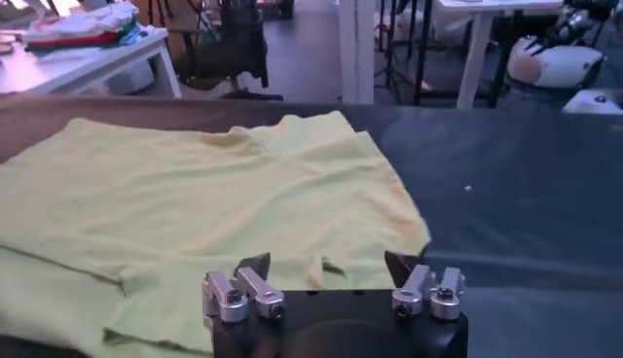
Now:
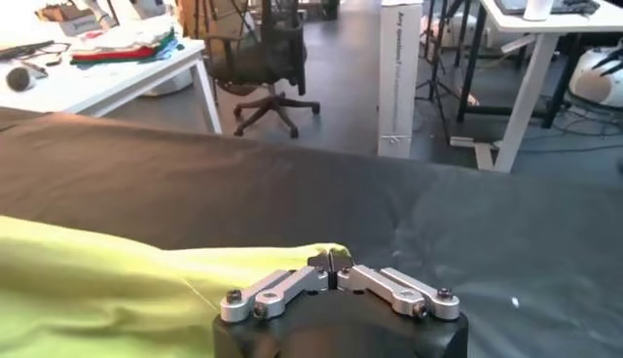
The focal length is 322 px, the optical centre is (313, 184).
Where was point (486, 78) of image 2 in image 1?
[436, 67]
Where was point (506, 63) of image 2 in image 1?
[453, 53]
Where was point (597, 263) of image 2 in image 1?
[528, 160]
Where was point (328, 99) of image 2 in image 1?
[290, 93]
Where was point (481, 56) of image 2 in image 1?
[430, 48]
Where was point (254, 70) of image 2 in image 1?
[216, 63]
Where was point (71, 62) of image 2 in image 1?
[26, 49]
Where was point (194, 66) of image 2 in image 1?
[158, 55]
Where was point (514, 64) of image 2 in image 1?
[459, 54]
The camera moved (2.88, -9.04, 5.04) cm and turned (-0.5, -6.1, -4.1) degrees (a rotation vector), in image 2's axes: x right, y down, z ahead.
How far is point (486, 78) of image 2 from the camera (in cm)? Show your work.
Match in image 1: (436, 67)
Lens distortion: small
Without the rotation = (436, 67) rotated by (0.5, 6.1, 4.1) degrees = (486, 69)
Disparity in y = 69 − 78 = -9 px, too small to triangulate
Depth ≈ 257.9 cm
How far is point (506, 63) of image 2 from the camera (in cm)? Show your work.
Match in image 1: (453, 53)
Lens distortion: small
Without the rotation = (453, 53) rotated by (0.5, 6.1, 4.1) degrees = (506, 54)
Disparity in y = 54 − 63 = -9 px, too small to triangulate
Depth ≈ 277.2 cm
